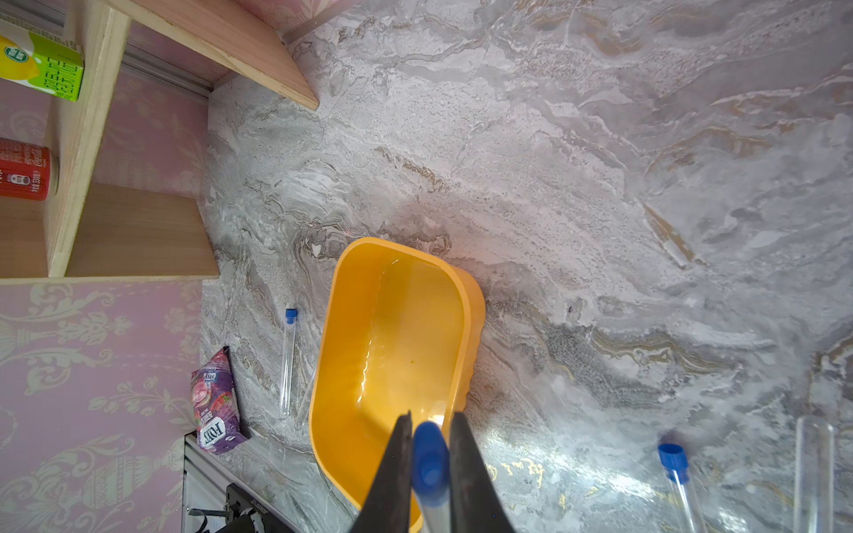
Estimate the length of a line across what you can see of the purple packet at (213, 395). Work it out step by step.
True span ~ 15.6 cm
Endpoints: (207, 363), (224, 451)
Span in pixels = sqrt((224 - 207)**2 + (451 - 363)**2) = 90 px
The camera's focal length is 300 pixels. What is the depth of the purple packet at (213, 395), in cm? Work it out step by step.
Distance = focal length * true span / span in pixels = 300 * 15.6 / 90 = 52.0 cm
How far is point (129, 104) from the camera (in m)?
0.582
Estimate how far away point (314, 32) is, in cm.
45.4
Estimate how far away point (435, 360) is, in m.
0.322
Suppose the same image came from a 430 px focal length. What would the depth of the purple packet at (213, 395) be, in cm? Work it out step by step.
Distance = focal length * true span / span in pixels = 430 * 15.6 / 90 = 74.5 cm
